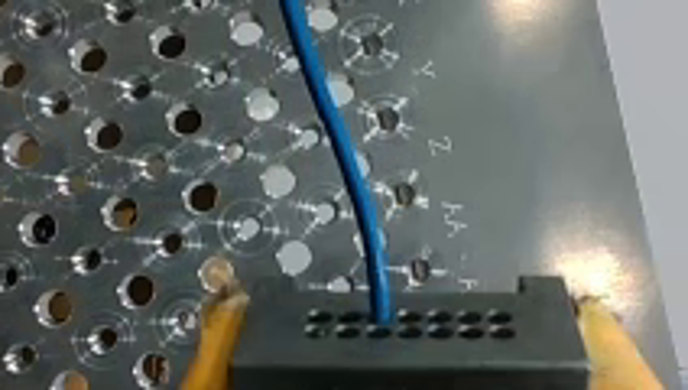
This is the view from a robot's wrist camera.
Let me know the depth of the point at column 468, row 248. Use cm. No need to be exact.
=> 25
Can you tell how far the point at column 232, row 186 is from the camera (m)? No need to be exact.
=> 0.25
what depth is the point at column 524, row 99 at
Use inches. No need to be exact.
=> 10
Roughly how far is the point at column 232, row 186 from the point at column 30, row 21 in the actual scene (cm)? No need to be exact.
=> 6
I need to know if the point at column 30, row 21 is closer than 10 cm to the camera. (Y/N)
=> N
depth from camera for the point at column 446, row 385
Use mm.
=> 108
